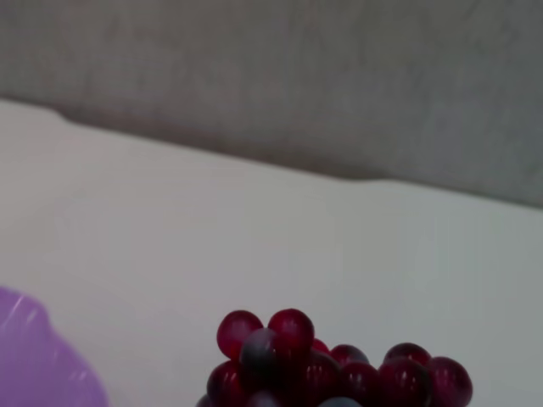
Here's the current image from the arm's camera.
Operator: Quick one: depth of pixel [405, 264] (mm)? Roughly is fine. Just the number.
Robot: 400
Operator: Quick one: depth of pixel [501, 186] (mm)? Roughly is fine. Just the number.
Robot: 479
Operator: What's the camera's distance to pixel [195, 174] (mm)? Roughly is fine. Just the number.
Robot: 505
